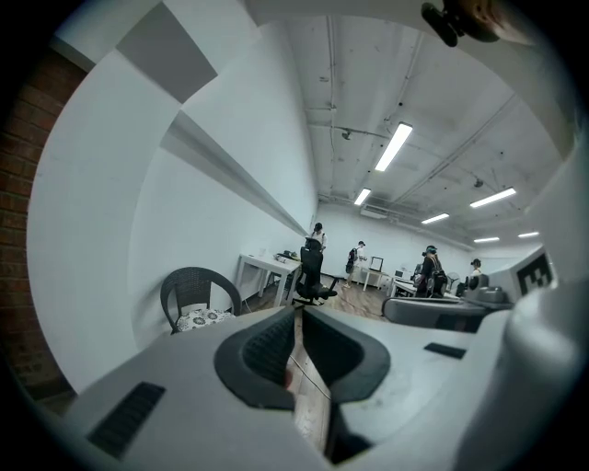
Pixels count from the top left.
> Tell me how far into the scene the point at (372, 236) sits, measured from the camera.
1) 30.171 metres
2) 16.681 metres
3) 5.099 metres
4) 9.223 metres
3) 5.099 metres
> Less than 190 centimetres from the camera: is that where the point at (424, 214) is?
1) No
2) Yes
1) No
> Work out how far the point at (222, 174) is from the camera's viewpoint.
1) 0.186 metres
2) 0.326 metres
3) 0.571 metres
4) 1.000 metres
4) 1.000 metres
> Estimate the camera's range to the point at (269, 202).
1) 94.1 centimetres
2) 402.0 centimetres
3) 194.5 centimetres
3) 194.5 centimetres
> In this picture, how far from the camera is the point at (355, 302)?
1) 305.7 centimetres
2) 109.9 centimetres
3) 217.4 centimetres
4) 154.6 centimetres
1) 305.7 centimetres
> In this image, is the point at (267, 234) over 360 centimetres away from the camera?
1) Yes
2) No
2) No
